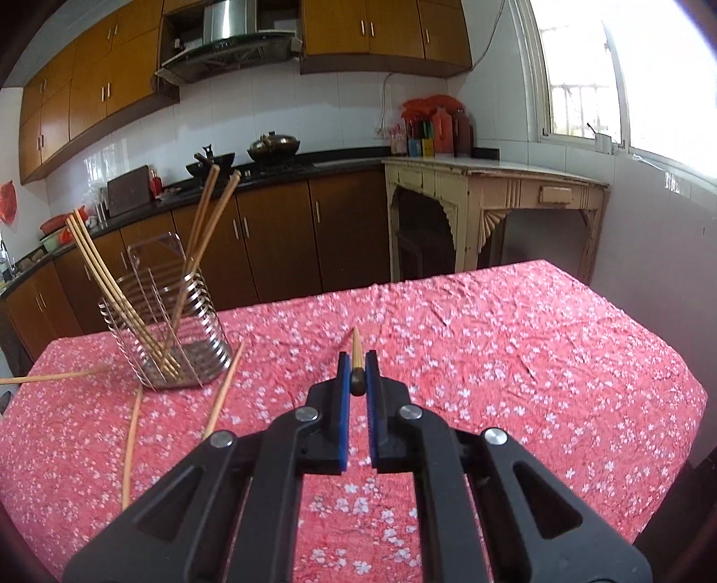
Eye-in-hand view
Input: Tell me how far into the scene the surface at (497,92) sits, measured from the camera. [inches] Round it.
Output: 47 inches.
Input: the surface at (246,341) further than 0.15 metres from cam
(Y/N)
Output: Y.
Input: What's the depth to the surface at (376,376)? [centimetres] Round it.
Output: 10 centimetres.
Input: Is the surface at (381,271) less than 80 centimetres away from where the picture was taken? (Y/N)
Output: N.
